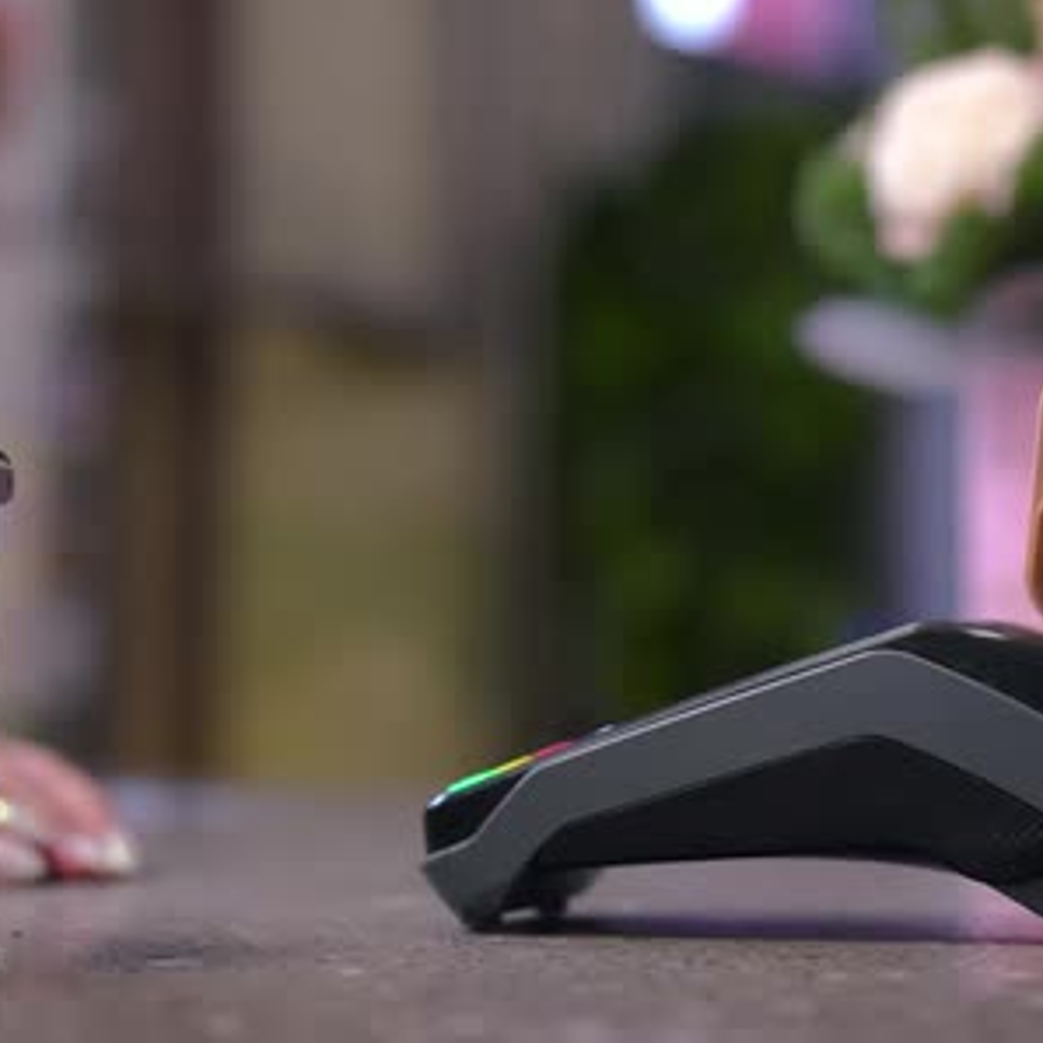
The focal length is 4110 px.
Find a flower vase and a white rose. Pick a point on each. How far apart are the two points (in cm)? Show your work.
Flower vase: pixel (1006, 505), depth: about 138.2 cm
White rose: pixel (950, 145), depth: about 135.8 cm
Offset in the image plane: about 12.1 cm
Depth offset = 138.2 - 135.8 = 2.4 cm
Straight-line distance = sqrt(offset in the image plane^2 + depth offset^2) = sqrt(12.1^2 + 2.4^2) = 12.3 cm
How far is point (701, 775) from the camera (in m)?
0.999
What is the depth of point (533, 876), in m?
1.023
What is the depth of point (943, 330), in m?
1.408
